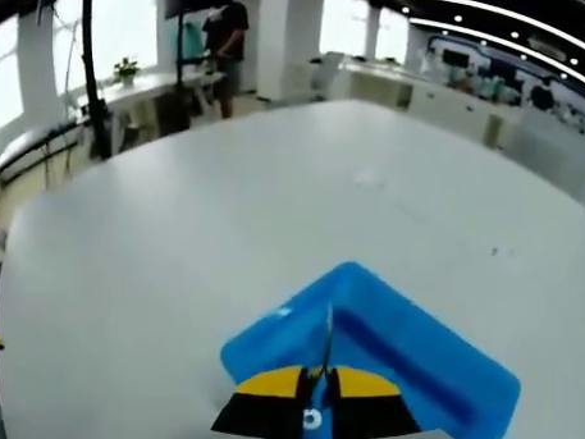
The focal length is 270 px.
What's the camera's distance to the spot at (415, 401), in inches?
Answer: about 6.0 inches
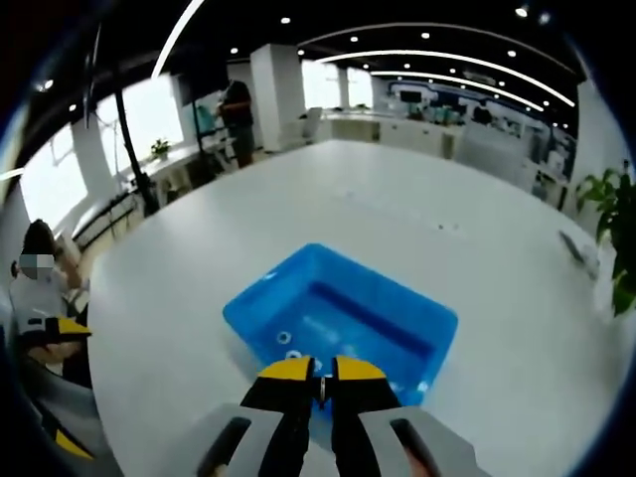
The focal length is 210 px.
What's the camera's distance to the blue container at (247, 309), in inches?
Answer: about 7.3 inches
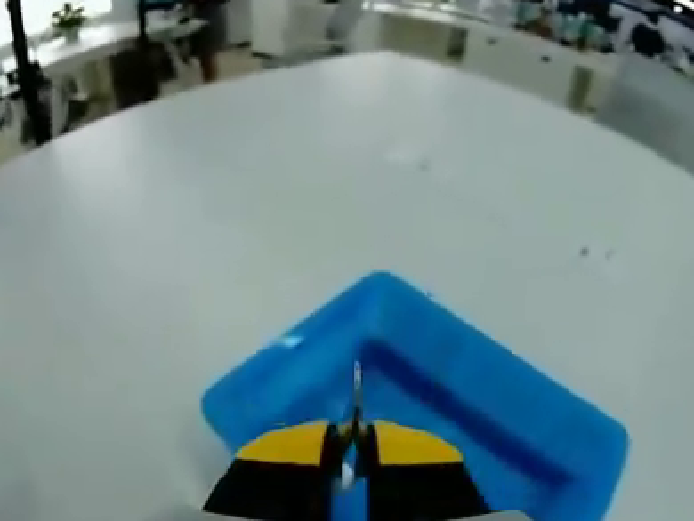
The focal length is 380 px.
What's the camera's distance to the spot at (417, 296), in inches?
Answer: about 7.7 inches
